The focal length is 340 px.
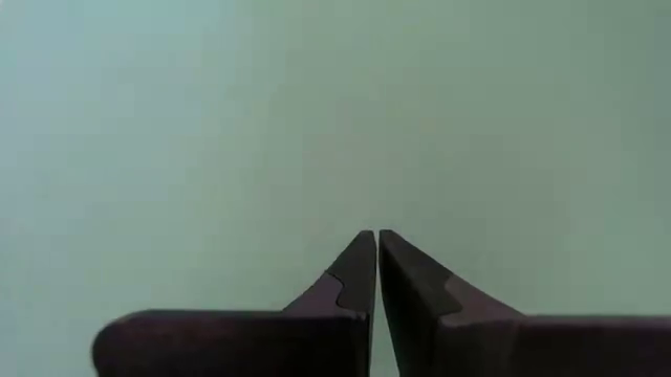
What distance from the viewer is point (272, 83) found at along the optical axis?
0.520 feet

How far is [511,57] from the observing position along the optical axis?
15.4 cm

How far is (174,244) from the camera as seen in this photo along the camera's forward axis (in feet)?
0.453

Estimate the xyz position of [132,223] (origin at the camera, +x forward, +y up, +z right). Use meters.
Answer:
(0.142, -0.013, -0.087)

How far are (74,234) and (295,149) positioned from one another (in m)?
0.100

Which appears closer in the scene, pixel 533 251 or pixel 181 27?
pixel 533 251

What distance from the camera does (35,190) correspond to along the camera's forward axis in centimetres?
15.0

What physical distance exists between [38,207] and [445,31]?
201 mm

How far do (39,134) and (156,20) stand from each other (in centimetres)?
8.0

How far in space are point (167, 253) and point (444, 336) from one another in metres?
0.120

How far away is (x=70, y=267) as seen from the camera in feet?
0.453

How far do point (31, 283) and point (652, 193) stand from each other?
0.251m

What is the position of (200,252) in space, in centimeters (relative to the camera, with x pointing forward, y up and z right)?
(13.6, -2.4, -5.5)

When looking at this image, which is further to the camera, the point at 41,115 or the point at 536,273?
the point at 41,115

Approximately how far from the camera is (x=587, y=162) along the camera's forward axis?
137 mm

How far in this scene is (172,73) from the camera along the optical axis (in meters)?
0.165

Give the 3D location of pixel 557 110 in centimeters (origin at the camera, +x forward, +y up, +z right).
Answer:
(14.5, 3.5, 9.4)

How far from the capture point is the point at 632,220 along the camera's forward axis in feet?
0.423

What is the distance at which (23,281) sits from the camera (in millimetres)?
138

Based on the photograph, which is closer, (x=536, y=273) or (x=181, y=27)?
(x=536, y=273)

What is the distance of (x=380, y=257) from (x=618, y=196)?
4.26 inches
